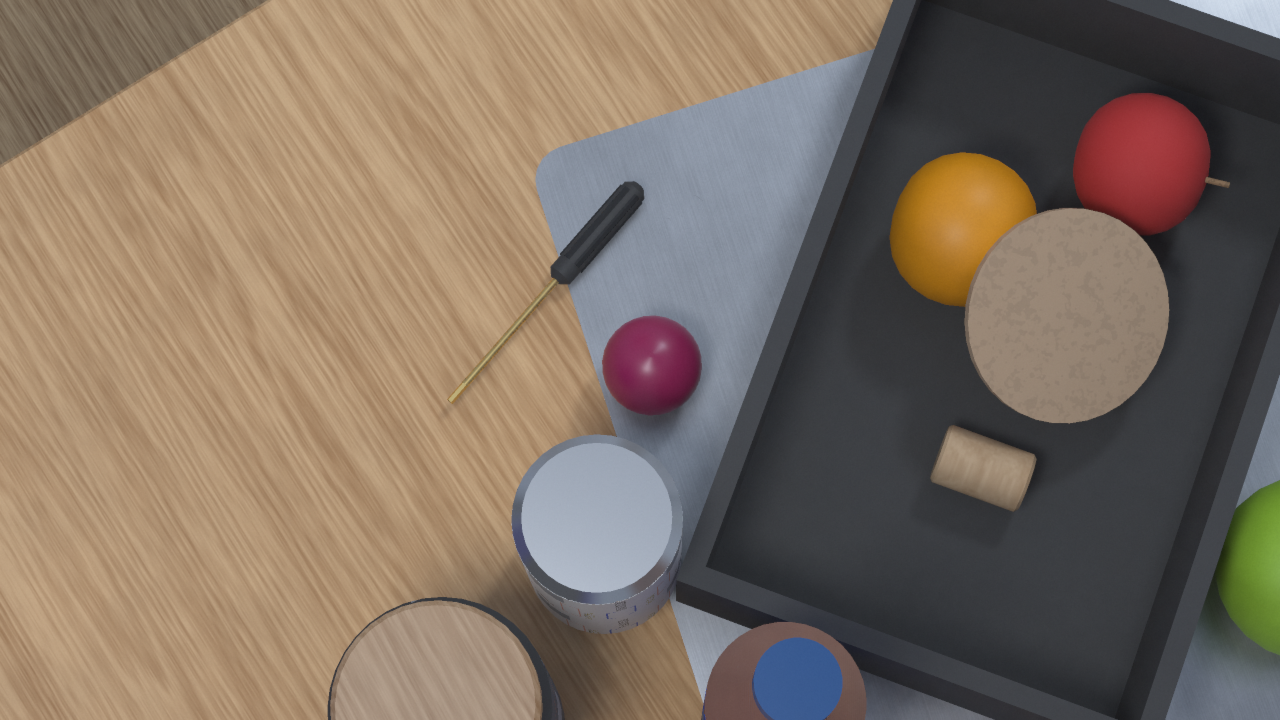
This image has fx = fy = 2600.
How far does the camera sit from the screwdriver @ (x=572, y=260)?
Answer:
Depth: 113.2cm.
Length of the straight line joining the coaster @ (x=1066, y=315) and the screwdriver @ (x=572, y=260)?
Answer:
I get 21.4cm.
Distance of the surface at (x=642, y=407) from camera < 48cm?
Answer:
No
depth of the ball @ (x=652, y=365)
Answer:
The depth is 109.1cm.
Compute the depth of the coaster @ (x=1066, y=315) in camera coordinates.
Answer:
The camera is 108.6cm from the coaster @ (x=1066, y=315).
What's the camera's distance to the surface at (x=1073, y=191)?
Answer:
About 114.5cm.
